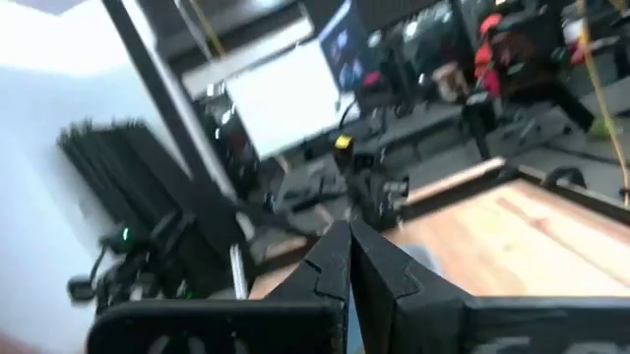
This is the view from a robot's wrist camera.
Need the farther of the spot at (81, 134) and the spot at (272, 46) from the camera.
The spot at (272, 46).
Need the farther of the spot at (177, 32) and the spot at (26, 229) from the camera.
The spot at (177, 32).
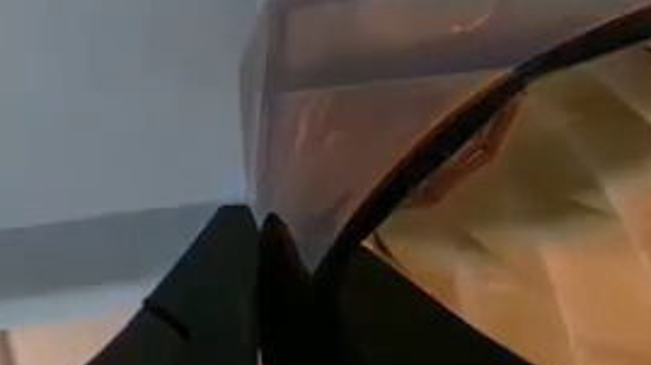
Need the farther of the spot at (434, 349) and the spot at (243, 105) from the camera.
The spot at (243, 105).
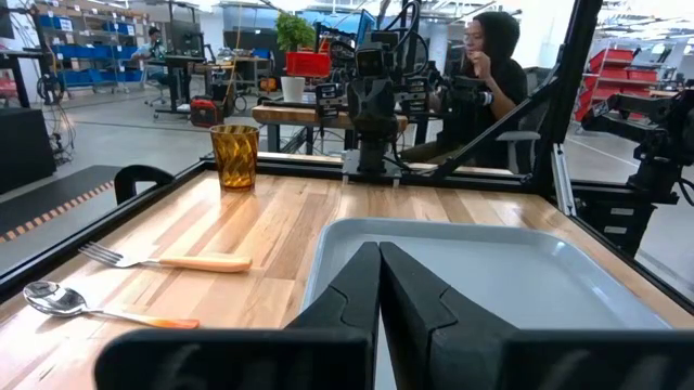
Need the farther of the spot at (34, 232) and the spot at (316, 232) from the camera.
The spot at (34, 232).
